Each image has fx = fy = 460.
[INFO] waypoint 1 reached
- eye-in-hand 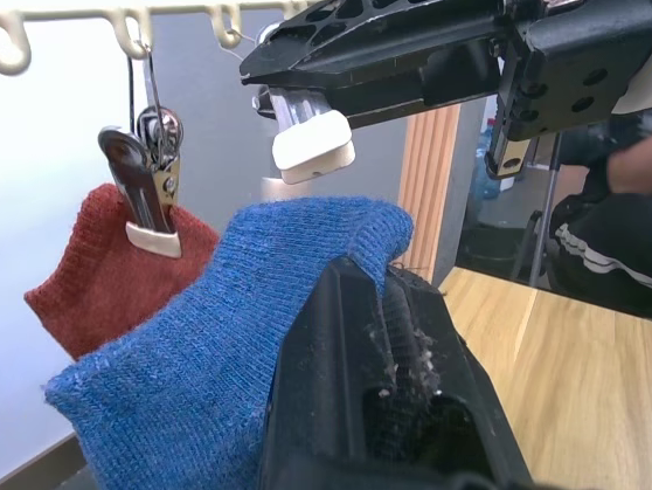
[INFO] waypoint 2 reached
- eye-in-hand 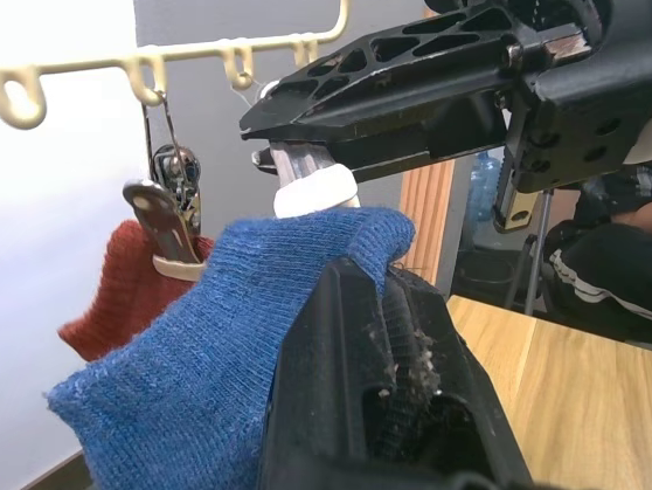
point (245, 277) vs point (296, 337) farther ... Point (245, 277)
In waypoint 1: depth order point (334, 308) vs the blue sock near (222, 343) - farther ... The blue sock near (222, 343)
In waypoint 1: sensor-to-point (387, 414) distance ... 6.1 cm
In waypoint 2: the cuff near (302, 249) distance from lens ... 10.7 cm
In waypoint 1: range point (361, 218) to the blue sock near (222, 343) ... 4.2 cm
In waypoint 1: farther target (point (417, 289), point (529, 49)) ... Point (529, 49)
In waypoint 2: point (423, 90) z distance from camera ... 11.2 cm
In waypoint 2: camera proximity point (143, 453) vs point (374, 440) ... Point (374, 440)
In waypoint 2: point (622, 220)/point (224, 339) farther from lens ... Point (622, 220)
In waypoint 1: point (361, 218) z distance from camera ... 10.9 cm
